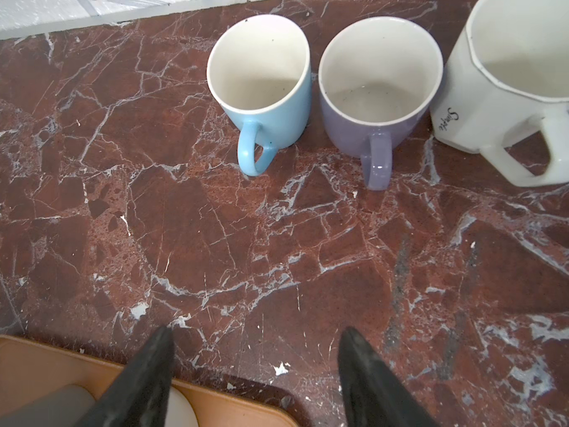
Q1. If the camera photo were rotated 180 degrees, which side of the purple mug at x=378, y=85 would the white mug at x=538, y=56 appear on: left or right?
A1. left

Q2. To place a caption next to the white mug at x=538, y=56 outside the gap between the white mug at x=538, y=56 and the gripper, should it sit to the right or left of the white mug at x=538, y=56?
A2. right

